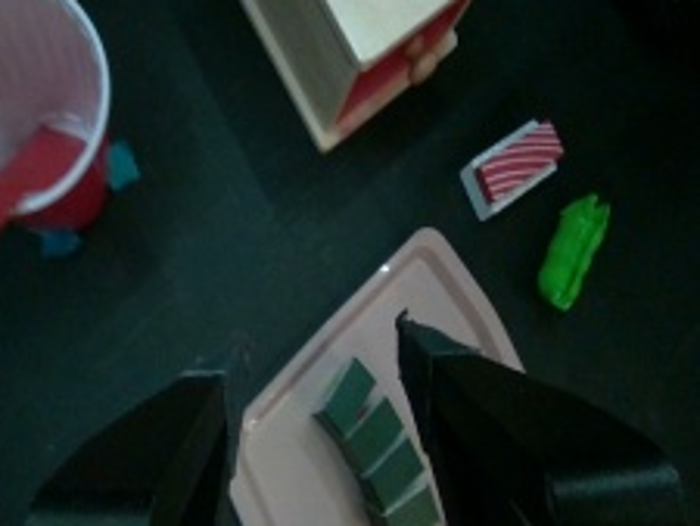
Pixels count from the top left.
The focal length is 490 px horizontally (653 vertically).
Width of the green toy near [574, 253] please. I need it in mm. No need to be exact.
~35 millimeters
I need to know which of the pink tray near [294, 511] and the green toy near [574, 253] is farther from the camera.
The green toy
Estimate, in the real 3D scene, the distance from the green toy near [574, 253] to the pink tray near [294, 511]. I need it in mm. No need to be exact.
~277 millimeters
